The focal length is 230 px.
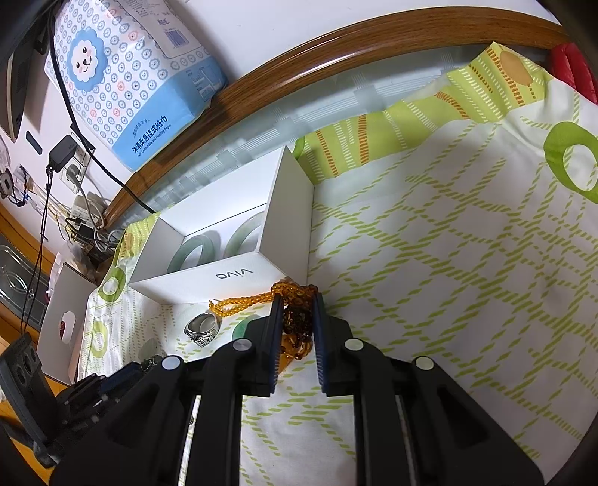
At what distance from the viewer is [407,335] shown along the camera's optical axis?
0.090m

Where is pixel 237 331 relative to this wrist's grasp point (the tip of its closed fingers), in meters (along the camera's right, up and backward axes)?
(-0.040, -0.020, -0.011)

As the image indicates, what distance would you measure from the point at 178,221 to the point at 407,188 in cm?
23.4

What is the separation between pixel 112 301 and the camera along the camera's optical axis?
11.69 inches

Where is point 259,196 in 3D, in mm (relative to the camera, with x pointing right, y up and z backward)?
(-33, 43, -198)

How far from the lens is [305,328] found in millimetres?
112

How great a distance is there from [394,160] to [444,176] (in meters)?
0.043

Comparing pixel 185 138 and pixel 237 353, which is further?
pixel 185 138

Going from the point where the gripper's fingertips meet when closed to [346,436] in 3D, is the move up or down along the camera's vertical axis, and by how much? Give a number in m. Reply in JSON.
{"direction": "down", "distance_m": 0.051}

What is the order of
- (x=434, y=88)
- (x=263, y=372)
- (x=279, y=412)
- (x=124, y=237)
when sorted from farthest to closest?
1. (x=124, y=237)
2. (x=434, y=88)
3. (x=279, y=412)
4. (x=263, y=372)

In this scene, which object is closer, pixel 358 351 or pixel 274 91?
pixel 358 351

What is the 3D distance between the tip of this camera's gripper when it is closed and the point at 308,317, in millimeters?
16

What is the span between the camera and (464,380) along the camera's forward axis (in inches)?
2.54

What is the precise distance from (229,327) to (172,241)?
15.7 cm

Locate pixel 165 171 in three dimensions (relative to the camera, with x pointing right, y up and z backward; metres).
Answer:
(-0.188, 0.106, -0.278)

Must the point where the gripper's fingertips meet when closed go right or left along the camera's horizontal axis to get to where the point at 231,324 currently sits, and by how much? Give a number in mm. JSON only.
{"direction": "left", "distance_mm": 46}

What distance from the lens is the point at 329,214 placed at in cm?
15.8

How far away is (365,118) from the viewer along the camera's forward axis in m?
0.183

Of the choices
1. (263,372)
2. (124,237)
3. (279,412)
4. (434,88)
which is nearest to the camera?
(263,372)

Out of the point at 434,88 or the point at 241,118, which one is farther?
the point at 241,118

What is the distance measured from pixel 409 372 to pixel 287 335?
0.211ft

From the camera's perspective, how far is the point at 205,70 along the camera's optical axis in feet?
0.555

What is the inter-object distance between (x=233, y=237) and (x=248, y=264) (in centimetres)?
9.0

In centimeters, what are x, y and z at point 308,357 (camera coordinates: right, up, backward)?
(0.6, -5.8, -10.9)

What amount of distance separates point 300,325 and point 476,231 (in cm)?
10.7

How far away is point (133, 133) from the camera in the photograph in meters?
0.182

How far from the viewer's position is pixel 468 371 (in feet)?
0.214
